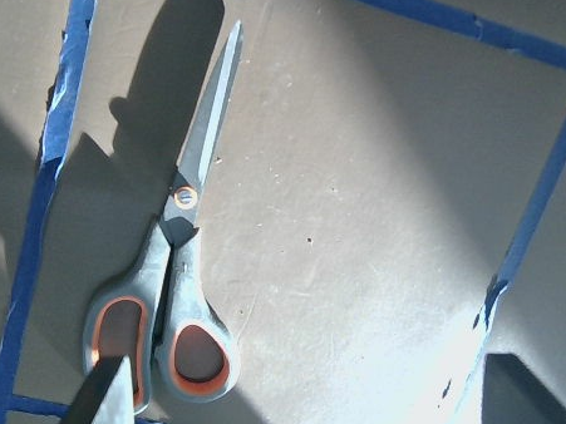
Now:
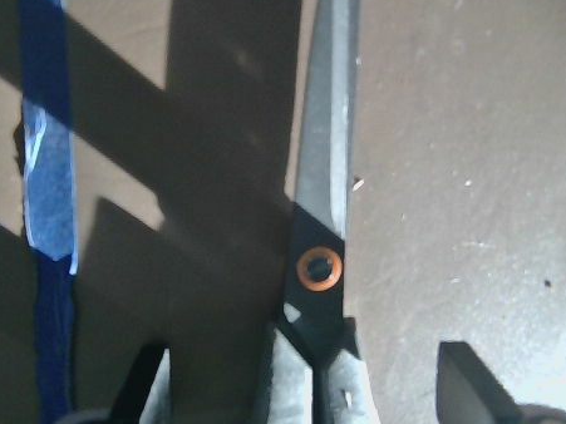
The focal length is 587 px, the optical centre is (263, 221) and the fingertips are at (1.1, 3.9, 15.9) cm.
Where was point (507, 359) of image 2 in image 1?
[279, 274]
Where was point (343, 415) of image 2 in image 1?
[181, 276]
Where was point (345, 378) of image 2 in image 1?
[186, 257]
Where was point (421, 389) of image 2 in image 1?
[229, 278]
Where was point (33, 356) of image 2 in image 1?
[28, 204]
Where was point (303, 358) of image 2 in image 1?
[167, 241]
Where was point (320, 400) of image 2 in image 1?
[171, 265]
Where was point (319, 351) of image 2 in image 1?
[177, 240]
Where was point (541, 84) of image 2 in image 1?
[324, 135]
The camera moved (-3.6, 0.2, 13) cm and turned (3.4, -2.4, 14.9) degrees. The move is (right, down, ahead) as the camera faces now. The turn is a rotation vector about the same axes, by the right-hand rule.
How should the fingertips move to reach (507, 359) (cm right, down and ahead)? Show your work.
Same point in image 1: (279, 274)
Lens distortion: small
Corrected for the turn = (279, 274) rotated by (-3.4, 2.4, -14.9) degrees = (321, 300)
Shift in x = 321 − 507 = -186 px
Pixels from centre = 321 − 263 = 58 px
Depth = (focal length × move right − pixels from centre × move ahead) / shift = (587 × (-3.6) − 58 × 13) / (-186) = (-2113.2 − 754) / (-186) = -2867.2 / (-186) = 15.4 cm
Right of the camera = (x − centre x) × depth / focal length = (507 − 263) × 15.4 / 587 = 6.4 cm
Down from the camera = (y − centre y) × depth / focal length = (359 − 221) × 15.4 / 587 = 3.6 cm
From the fingertips = (right, down, depth) − fingertips = (6.4, 3.6, 15.4) − (1.1, 3.9, 15.9) = (5.3, -0.3, -0.5) cm
Between the fingers? no
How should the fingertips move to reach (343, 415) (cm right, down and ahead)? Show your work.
Same point in image 1: (181, 276)
Lens distortion: small
Corrected for the turn = (181, 276) rotated by (-3.4, 2.4, -14.9) degrees = (227, 327)
Shift in x = 227 − 343 = -116 px
Pixels from centre = 227 − 263 = -36 px
Depth = (focal length × move right − pixels from centre × move ahead) / shift = (587 × (-3.6) − (-36) × 13) / (-116) = (-2113.2 − (-468)) / (-116) = -1645.2 / (-116) = 14.2 cm
Right of the camera = (x − centre x) × depth / focal length = (343 − 263) × 14.2 / 587 = 1.9 cm
Down from the camera = (y − centre y) × depth / focal length = (415 − 221) × 14.2 / 587 = 4.7 cm
From the fingertips = (right, down, depth) − fingertips = (1.9, 4.7, 14.2) − (1.1, 3.9, 15.9) = (0.8, 0.8, -1.7) cm
Between the fingers? yes
